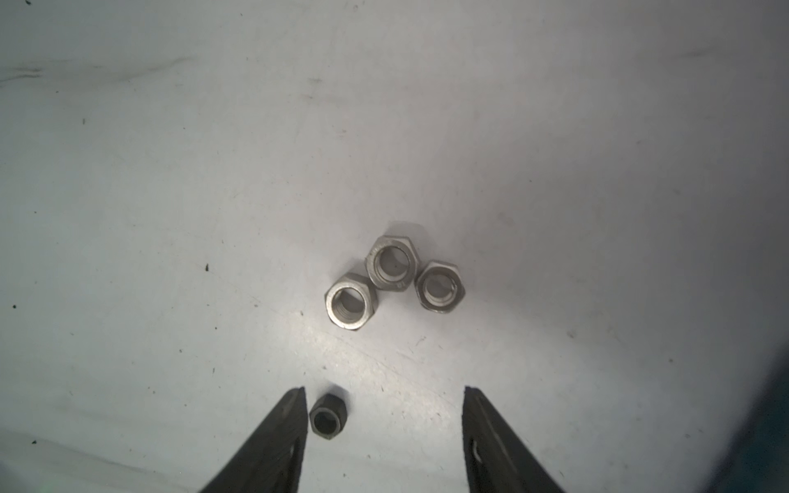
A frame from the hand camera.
Looking at this image, is the small silver nut at <393, 259> too wide for a gripper whose fingers open to 60 mm?
a. No
b. Yes
-> a
In camera-relative terms, what left/right, up/down and forward/back movement carries the black nut at <330, 413> to the position of the small silver nut at <393, 259>?
a. 33 mm to the right / 77 mm up / 10 mm back
b. 33 mm to the left / 77 mm down / 10 mm back
c. 33 mm to the right / 77 mm down / 10 mm back
d. 33 mm to the left / 77 mm up / 10 mm back
-> a
